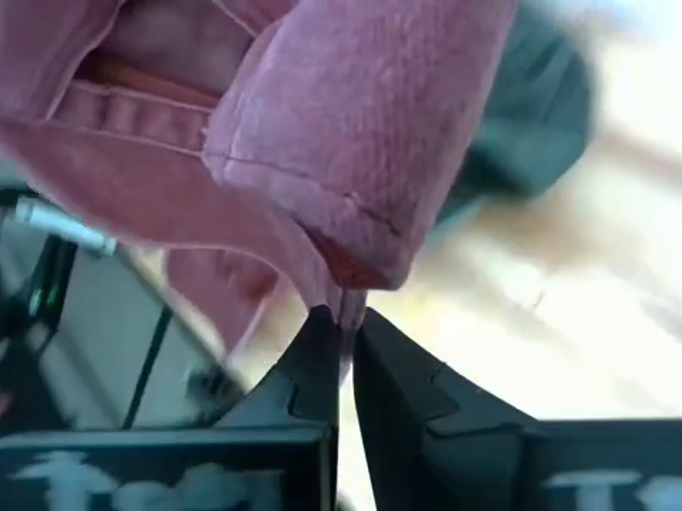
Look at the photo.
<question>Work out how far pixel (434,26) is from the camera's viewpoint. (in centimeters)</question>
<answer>9.0 cm</answer>
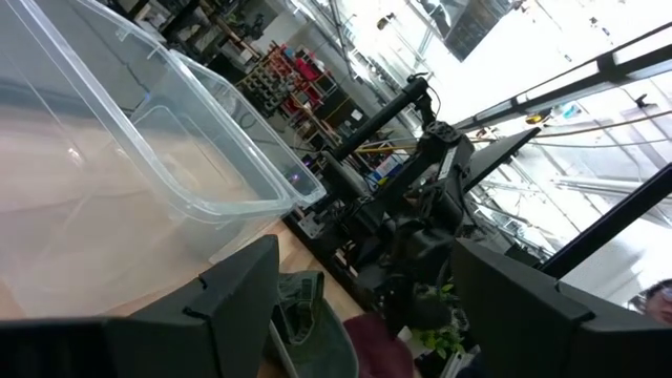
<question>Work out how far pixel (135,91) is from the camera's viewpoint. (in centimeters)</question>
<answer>39.8 cm</answer>
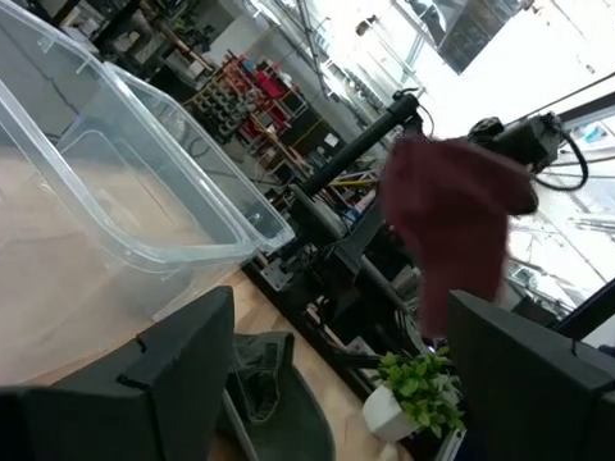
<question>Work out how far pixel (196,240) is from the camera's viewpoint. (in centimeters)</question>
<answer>37.8 cm</answer>
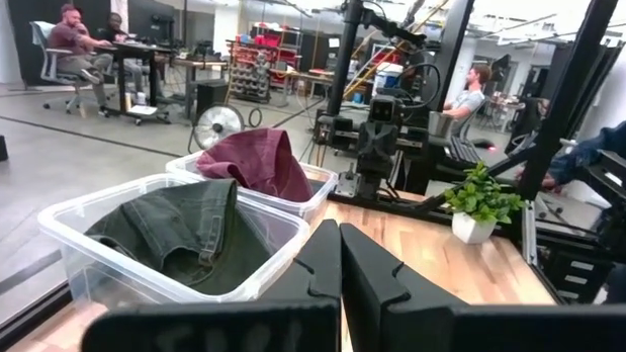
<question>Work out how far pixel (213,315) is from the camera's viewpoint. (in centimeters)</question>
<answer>3.5 cm</answer>
